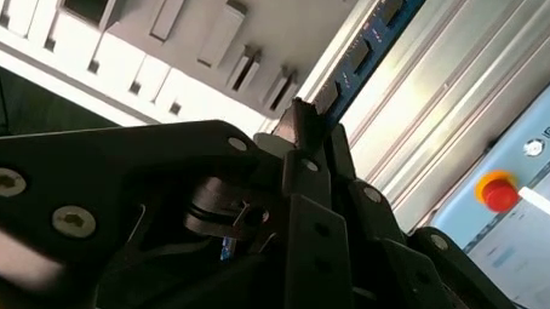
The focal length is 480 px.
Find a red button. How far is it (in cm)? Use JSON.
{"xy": [499, 193], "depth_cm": 42.1}
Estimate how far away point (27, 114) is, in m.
1.31
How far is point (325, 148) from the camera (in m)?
0.15
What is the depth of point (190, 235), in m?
0.11
